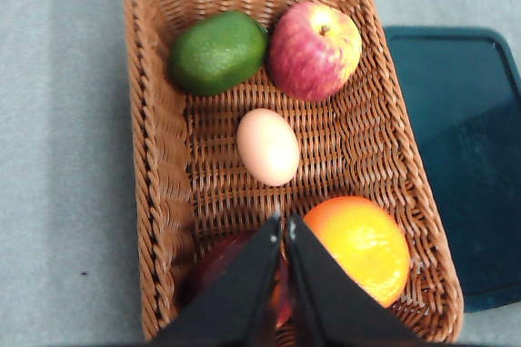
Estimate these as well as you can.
Should the operator aim the camera further right or left to frame the orange fruit located at (x=358, y=232) in the middle?
Answer:
right
Pulling a string tight with the red-yellow apple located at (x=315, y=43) as the anchor and the green bumpy fruit located at (x=218, y=52) as the far end, which way does it stretch in the image, left or right?
Answer:
left
Where, right or left, would the orange fruit located at (x=358, y=232) be in a top-bottom flipped copy of the picture?
Answer:
right
Looking from the camera, should the label 'the red-yellow apple is on the left of the green bumpy fruit located at (x=218, y=52)' be rejected?
Answer:
yes
With a dark bar growing down from the image's top, would the red-yellow apple stay uncovered longer than the orange fruit located at (x=358, y=232)?
Answer:
no
